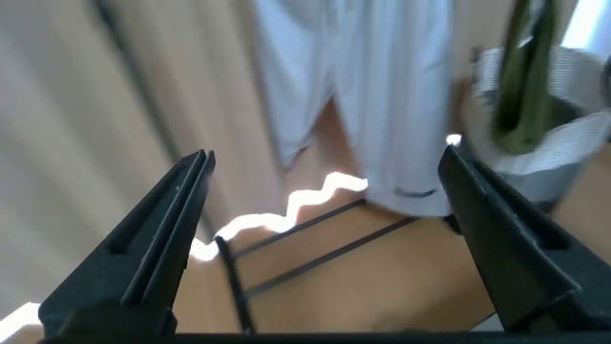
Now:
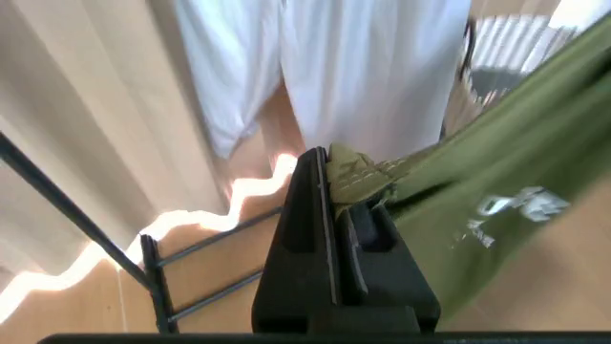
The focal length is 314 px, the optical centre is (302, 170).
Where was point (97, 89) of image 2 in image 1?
[202, 112]
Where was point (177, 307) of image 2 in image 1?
[247, 290]
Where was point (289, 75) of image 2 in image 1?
[339, 87]
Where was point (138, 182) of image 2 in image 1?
[220, 188]
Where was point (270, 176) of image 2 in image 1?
[320, 189]
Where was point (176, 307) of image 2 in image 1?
[246, 290]
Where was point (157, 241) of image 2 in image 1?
[227, 241]
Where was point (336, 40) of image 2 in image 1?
[371, 58]
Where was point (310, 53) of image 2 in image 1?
[353, 70]
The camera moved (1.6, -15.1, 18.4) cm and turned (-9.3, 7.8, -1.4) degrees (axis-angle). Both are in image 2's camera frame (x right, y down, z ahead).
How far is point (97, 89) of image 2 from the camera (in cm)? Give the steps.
Same point in image 1: (202, 112)
Lens distortion: small
Without the rotation = (202, 112) rotated by (9.3, -7.8, 1.4) degrees = (149, 49)
Disparity in x = 149 − 97 = 52 px
Pixels from centre = 149 − 302 = -153 px
Depth = (focal length × move right − pixels from centre × move ahead) / disparity = (314 × 1.6 − (-153) × 18.4) / 52 = (502.4 − (-2815.2)) / 52 = 3317.6 / 52 = 63.8 cm
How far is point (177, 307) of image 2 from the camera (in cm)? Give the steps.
Same point in image 1: (247, 290)
Lens distortion: small
Without the rotation = (247, 290) rotated by (9.3, -7.8, 1.4) degrees = (203, 236)
Disparity in y = 236 − 307 = -71 px
Pixels from centre = 236 − 170 = 66 px
Depth = (focal length × move down − pixels from centre × move ahead) / disparity = (314 × (-15.1) − 66 × 18.4) / (-71) = (-4741.4 − 1214.4) / (-71) = -5955.8 / (-71) = 83.9 cm
